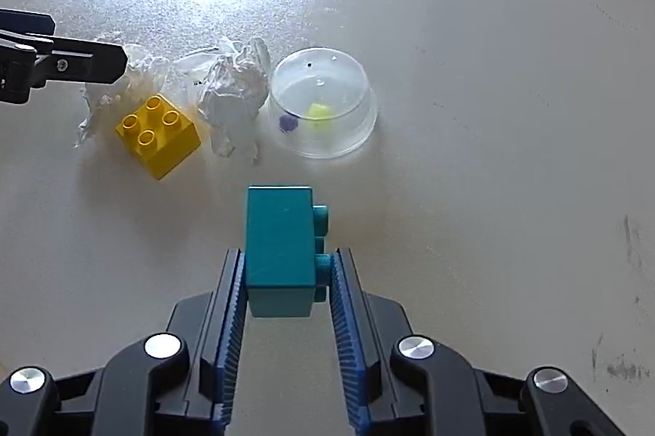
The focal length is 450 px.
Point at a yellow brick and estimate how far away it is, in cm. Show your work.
Pixel: (158, 133)
Opposite edges: (135, 154), (183, 113)
Size in the image = sqrt((183 - 135)^2 + (154 - 113)^2) = 63 px
Physical size: about 3.2 cm
Distance from the camera = focal length * physical size / size in the image = 450 * 3.2 / 63 = 22.9 cm
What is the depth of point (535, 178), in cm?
20.5
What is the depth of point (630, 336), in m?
0.15
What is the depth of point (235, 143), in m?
0.22
